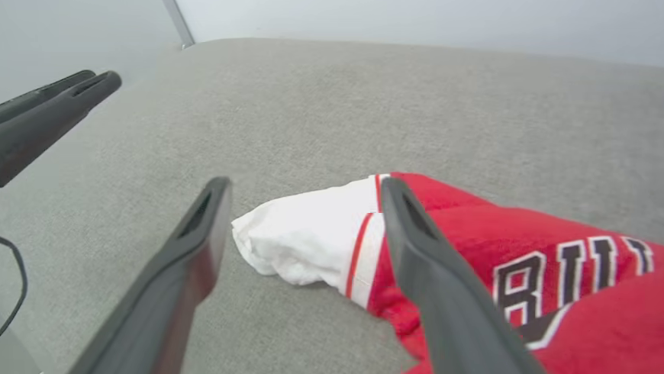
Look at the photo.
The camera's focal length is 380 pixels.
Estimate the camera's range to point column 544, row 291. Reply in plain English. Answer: The distance between the lens and point column 544, row 291 is 20.8 cm.
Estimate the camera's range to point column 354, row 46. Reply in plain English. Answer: The distance between the lens and point column 354, row 46 is 52.6 cm.
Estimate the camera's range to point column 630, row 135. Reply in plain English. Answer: The distance between the lens and point column 630, row 135 is 30.3 cm.
